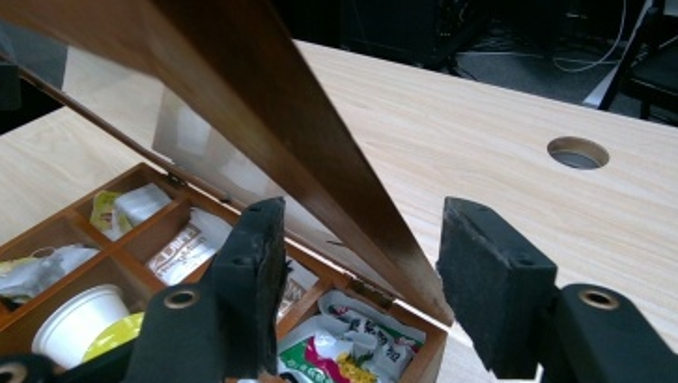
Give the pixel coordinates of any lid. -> (241, 81)
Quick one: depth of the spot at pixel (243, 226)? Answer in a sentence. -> In camera coordinates, the spot at pixel (243, 226) has a depth of 0.084 m.
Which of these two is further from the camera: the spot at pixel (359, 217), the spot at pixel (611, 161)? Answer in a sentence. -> Comparing the spot at pixel (611, 161) and the spot at pixel (359, 217), the more distant object is the spot at pixel (611, 161).
